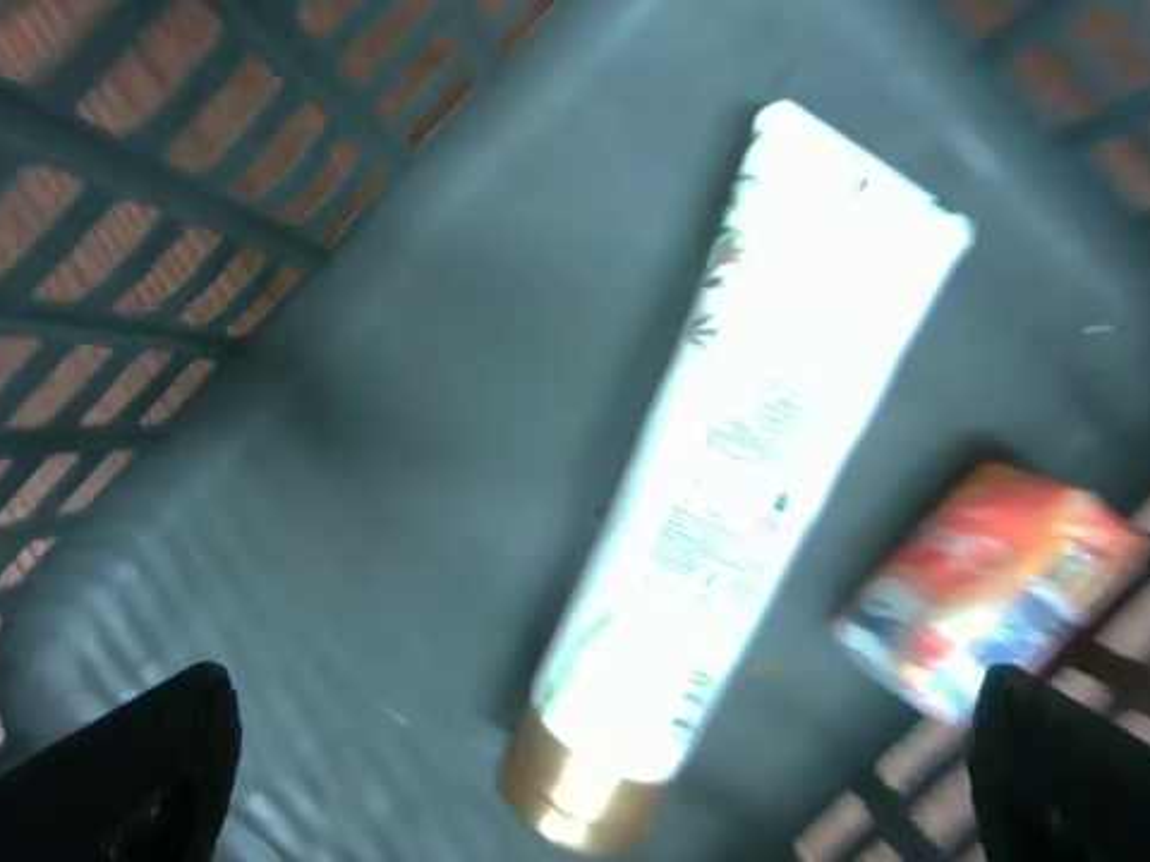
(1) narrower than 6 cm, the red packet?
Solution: Yep.
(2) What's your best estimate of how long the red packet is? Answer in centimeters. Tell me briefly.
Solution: Roughly 7.3 cm.
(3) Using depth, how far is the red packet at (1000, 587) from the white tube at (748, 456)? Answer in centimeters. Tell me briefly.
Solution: About 7.4 cm.
